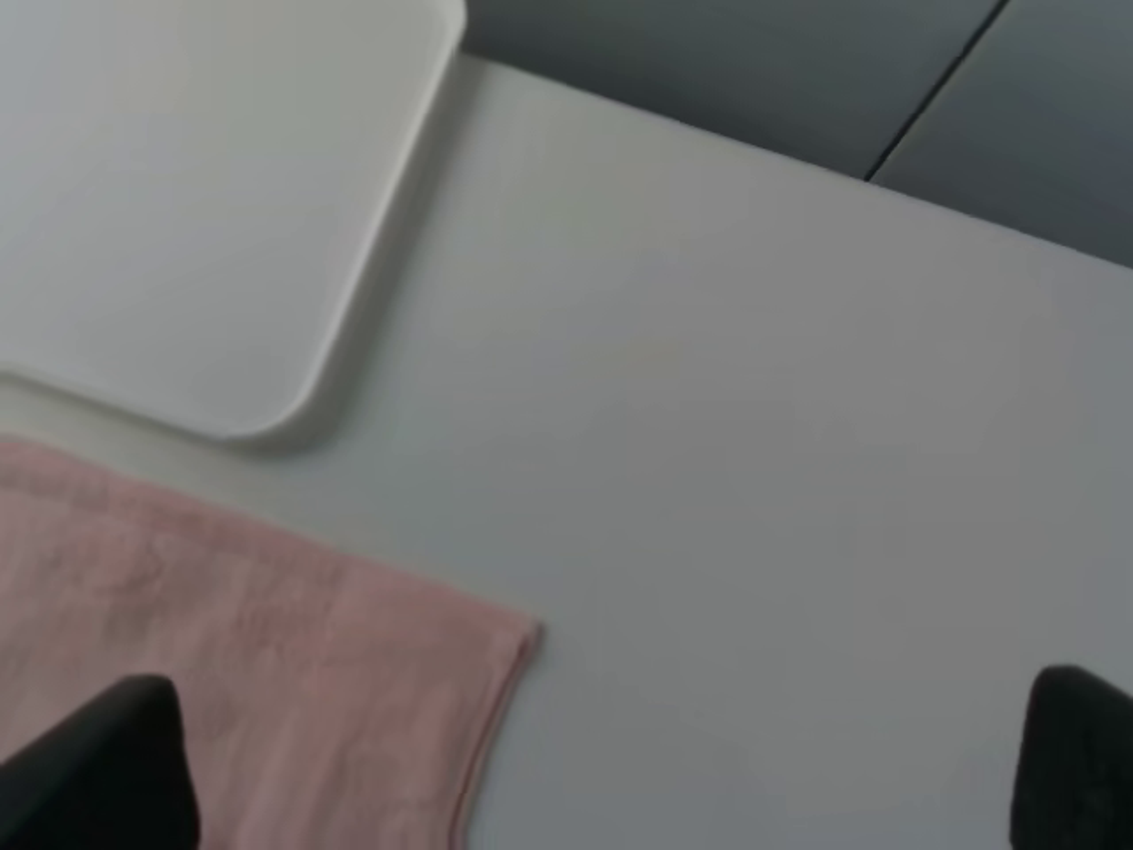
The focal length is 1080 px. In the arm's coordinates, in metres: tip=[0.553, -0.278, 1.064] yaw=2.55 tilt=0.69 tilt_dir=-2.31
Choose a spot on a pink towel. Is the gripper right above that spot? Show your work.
Pink towel: at (344, 682)
Where the gripper would land: (451, 733)
Offset right in the picture ≈ -0.043 m
Offset up in the picture ≈ 0.019 m
Picture right, in the arm's axes = (cos(yaw), sin(yaw)) = (cos(2.55), sin(2.55)) = (-0.830, 0.558)
Picture up, in the arm's axes = (-sin(yaw), cos(yaw)) = (-0.558, -0.830)
Move = offset right * picture right + offset up * picture up = -0.043 * (-0.830, 0.558) + 0.019 * (-0.558, -0.830) = (0.025, -0.040) m
New position = tip + move = (0.553, -0.278) + (0.025, -0.040) = (0.578, -0.318) m
Length of the move = sqrt(0.025^2 + (-0.040)^2) = 0.047 m
Lined up (within 0.02 m)? 0.047 >= 0.02, so no
